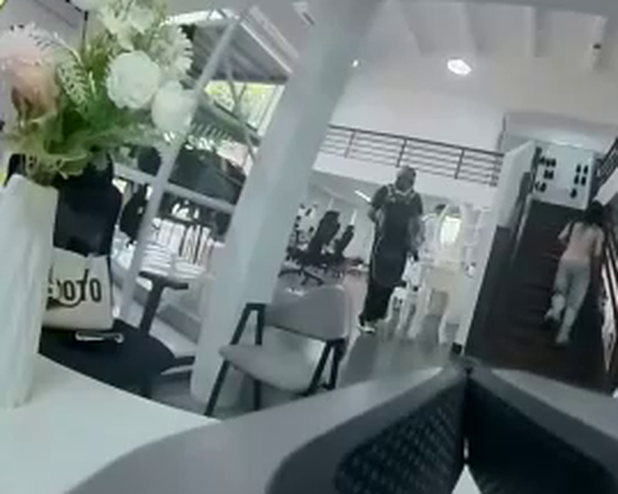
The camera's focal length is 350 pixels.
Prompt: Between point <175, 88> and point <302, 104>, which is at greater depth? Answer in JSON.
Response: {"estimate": "point <302, 104>"}

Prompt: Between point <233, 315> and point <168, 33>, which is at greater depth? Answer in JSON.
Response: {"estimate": "point <233, 315>"}

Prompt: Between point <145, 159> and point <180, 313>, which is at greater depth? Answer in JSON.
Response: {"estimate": "point <180, 313>"}

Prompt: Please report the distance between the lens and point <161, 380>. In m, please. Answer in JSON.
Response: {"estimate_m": 1.89}

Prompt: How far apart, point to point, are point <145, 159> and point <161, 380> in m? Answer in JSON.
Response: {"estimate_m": 1.16}

